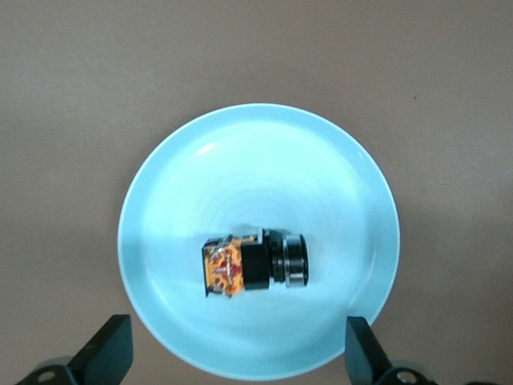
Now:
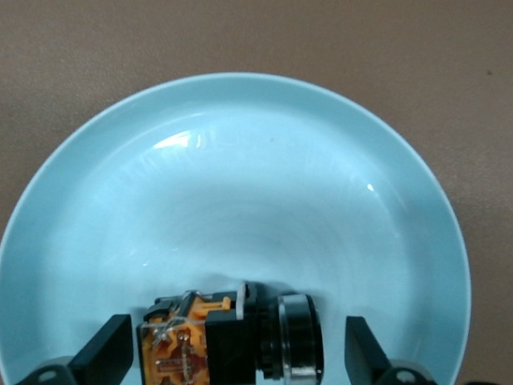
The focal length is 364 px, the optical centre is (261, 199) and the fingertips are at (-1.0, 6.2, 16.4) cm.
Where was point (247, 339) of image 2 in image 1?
[264, 258]
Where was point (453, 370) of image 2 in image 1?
[389, 279]
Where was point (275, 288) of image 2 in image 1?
[281, 232]
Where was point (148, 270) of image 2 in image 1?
[203, 220]
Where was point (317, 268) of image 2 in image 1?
[307, 220]
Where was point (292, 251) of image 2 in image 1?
[291, 209]
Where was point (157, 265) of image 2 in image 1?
[209, 218]
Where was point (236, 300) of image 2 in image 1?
[257, 237]
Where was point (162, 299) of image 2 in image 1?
[211, 238]
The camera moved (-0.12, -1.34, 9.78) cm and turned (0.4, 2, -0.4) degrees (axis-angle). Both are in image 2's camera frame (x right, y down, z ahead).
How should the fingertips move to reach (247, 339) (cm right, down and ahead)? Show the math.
Same point in image 1: (264, 258)
Lens distortion: small
With the camera's turn undone = (264, 258) rotated by (-0.4, -2, 0.4) degrees = (251, 261)
Disparity in y = 261 - 339 = -78 px
Pixels from centre = 261 - 199 = 62 px
Depth = (focal length * move down - pixels from centre * move ahead) / disparity = (364 * (-1.34) - 62 * 9.78) / (-78) = (-487.76 - 606.36) / (-78) = -1094.12 / (-78) = 14.0 cm
Right of the camera = (x - centre x) * depth / focal length = (247 - 261) * 14.0 / 364 = -0.5 cm
Down from the camera = (y - centre y) * depth / focal length = (339 - 199) * 14.0 / 364 = 5.4 cm
From the fingertips = (right, down, depth) - fingertips = (-0.5, 5.4, 14.0) - (-1.0, 6.2, 16.4) = (0.5, -0.8, -2.4) cm
Is that point where the fingertips would close? maybe
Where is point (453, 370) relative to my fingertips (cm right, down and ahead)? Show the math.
Same point in image 1: (389, 279)
Lens distortion: small
With the camera's turn undone = (389, 279) rotated by (-0.4, -2, 0.4) degrees = (375, 282)
Disparity in y = 282 - 370 = -88 px
Pixels from centre = 282 - 199 = 83 px
Depth = (focal length * move down - pixels from centre * move ahead) / disparity = (364 * (-1.34) - 83 * 9.78) / (-88) = (-487.76 - 811.74) / (-88) = -1299.5 / (-88) = 14.8 cm
Right of the camera = (x - centre x) * depth / focal length = (453 - 261) * 14.8 / 364 = 7.8 cm
Down from the camera = (y - centre y) * depth / focal length = (370 - 199) * 14.8 / 364 = 7.0 cm
From the fingertips = (right, down, depth) - fingertips = (7.8, 7.0, 14.8) - (-1.0, 6.2, 16.4) = (8.8, 0.8, -1.6) cm
Is that point where the fingertips would close? no
